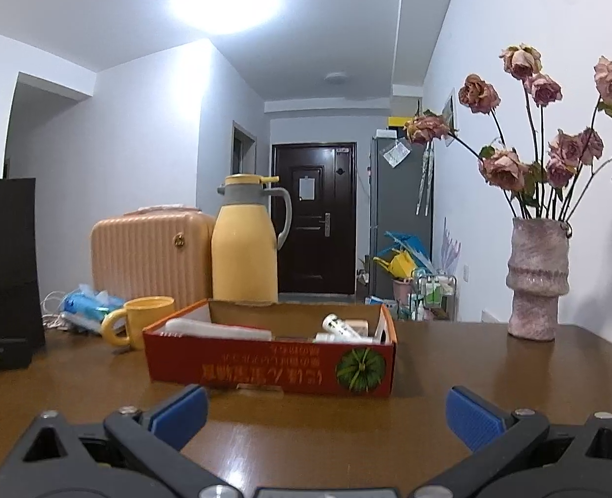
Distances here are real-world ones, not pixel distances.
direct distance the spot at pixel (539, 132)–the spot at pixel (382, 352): 3.3 ft
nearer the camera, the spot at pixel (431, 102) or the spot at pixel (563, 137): the spot at pixel (563, 137)
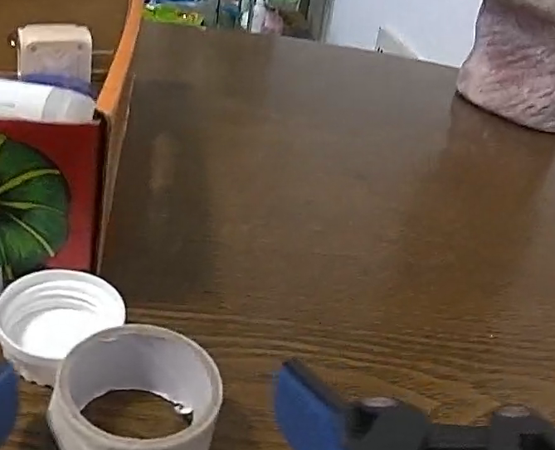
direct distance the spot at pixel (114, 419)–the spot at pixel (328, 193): 0.6 ft
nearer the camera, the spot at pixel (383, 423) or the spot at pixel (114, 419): the spot at pixel (383, 423)
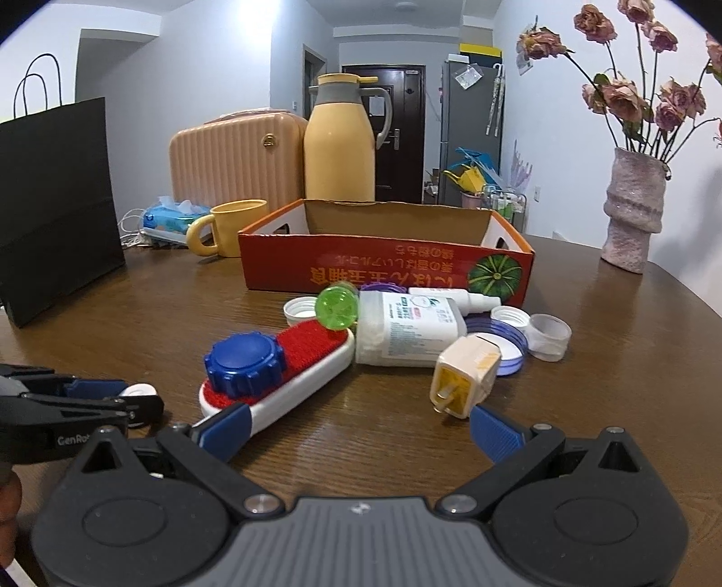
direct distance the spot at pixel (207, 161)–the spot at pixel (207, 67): 9.1 ft
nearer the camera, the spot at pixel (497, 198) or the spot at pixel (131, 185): the spot at pixel (497, 198)
